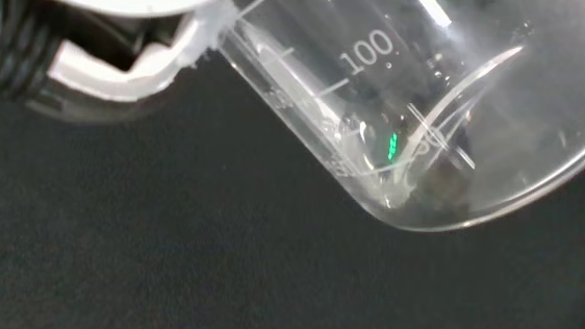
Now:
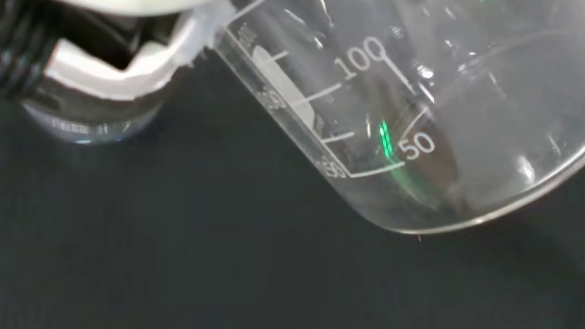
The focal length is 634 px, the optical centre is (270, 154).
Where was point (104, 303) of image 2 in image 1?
[139, 210]
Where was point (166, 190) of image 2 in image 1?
[210, 87]
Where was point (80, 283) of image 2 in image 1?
[113, 187]
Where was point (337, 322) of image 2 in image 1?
[389, 244]
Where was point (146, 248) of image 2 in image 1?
[186, 152]
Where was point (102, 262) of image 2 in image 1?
[138, 165]
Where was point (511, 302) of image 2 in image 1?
[571, 233]
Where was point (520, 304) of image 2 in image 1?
[581, 235]
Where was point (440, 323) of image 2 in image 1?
[496, 251]
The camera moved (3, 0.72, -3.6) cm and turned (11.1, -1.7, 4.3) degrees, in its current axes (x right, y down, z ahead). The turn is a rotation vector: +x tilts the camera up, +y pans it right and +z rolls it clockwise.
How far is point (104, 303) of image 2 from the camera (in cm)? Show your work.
In image 1: (139, 210)
Lens distortion: small
With the camera's turn undone = (139, 210) rotated by (-11.1, 1.7, -4.3) degrees = (163, 346)
Shift in x = 163 - 104 = 59 px
Pixels from centre = 163 - 270 = -107 px
Depth = (focal length * move right - pixels from centre * move ahead) / shift = (634 * 3 - (-107) * (-3.6)) / 59 = (1902 - 385.2) / 59 = 1516.8 / 59 = 25.7 cm
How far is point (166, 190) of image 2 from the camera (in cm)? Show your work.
In image 1: (210, 87)
Lens distortion: small
With the camera's turn undone = (210, 87) rotated by (-11.1, 1.7, -4.3) degrees = (229, 214)
Shift in x = 229 - 166 = 63 px
Pixels from centre = 229 - 270 = -41 px
Depth = (focal length * move right - pixels from centre * move ahead) / shift = (634 * 3 - (-41) * (-3.6)) / 63 = (1902 - 147.6) / 63 = 1754.4 / 63 = 27.8 cm
